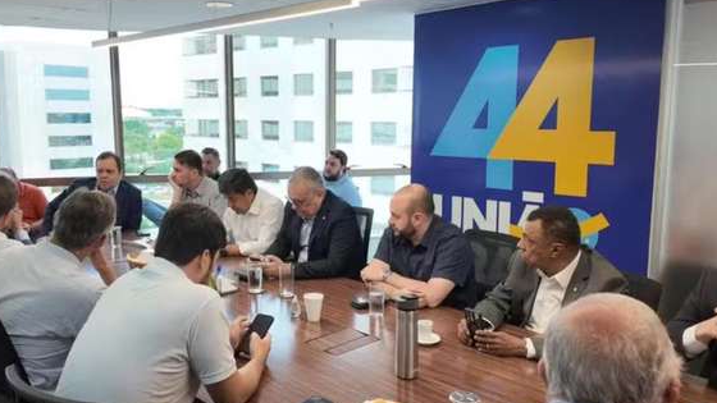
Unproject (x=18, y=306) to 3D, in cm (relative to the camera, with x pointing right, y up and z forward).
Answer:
(-113, -35, 185)

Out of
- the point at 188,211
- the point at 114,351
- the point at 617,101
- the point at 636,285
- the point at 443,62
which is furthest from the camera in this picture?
the point at 443,62

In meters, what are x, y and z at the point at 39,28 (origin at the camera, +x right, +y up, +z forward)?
(-3.29, 1.78, 5.63)

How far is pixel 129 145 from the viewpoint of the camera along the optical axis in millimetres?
6338

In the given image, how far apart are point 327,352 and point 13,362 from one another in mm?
1042

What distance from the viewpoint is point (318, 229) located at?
3.40 m

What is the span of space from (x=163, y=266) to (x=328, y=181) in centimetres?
456

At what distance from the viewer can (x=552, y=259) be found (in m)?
2.30

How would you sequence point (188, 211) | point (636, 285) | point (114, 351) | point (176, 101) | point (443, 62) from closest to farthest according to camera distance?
point (114, 351), point (188, 211), point (636, 285), point (443, 62), point (176, 101)

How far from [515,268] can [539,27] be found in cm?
267

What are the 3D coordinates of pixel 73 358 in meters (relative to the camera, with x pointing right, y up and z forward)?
(-0.77, -0.43, 1.53)

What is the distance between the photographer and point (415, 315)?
1.79 meters

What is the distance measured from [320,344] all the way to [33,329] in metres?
0.98

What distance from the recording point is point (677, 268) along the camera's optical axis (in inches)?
167

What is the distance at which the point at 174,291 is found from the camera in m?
1.57

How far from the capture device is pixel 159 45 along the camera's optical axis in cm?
638

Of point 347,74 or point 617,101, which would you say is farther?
point 347,74

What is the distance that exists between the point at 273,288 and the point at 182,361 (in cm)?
128

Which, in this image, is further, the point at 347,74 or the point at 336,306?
the point at 347,74

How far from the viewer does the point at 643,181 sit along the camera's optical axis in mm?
4151

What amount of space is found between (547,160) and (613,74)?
780 mm

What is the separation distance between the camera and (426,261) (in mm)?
2860

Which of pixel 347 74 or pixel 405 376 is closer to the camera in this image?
pixel 405 376
